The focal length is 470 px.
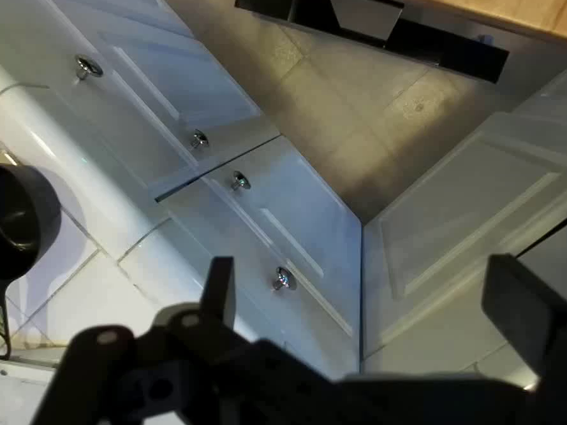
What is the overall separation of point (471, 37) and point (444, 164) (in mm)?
278

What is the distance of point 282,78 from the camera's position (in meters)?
1.244

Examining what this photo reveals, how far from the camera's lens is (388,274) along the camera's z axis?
761 millimetres

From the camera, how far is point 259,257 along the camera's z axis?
521mm

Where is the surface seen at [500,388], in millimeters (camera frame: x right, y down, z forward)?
(43, 35, 94)

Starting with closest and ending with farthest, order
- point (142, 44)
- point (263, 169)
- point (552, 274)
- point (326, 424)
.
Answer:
point (326, 424)
point (552, 274)
point (142, 44)
point (263, 169)

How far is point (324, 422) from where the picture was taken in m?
0.074

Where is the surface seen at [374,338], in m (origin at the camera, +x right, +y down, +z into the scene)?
(0.117, 0.162, 0.602)

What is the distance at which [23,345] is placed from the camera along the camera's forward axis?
16.30 inches

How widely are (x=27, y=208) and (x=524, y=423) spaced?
0.395m

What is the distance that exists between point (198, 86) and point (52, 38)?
358 mm

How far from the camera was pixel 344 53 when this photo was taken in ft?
3.929

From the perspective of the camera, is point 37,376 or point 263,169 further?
point 263,169

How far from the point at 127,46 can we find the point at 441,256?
537 millimetres

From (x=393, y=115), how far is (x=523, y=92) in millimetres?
306

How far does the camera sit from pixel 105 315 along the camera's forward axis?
397mm

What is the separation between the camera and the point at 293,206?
78.5 cm

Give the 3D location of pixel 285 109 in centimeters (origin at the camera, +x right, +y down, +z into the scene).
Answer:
(0.5, -27.9, 126.7)

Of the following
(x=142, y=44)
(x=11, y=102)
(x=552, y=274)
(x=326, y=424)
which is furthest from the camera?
(x=142, y=44)

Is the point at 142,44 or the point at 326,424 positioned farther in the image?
the point at 142,44

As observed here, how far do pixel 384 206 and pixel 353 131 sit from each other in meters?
0.222

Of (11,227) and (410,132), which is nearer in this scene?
(11,227)

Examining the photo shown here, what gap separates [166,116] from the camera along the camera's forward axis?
1.941 feet
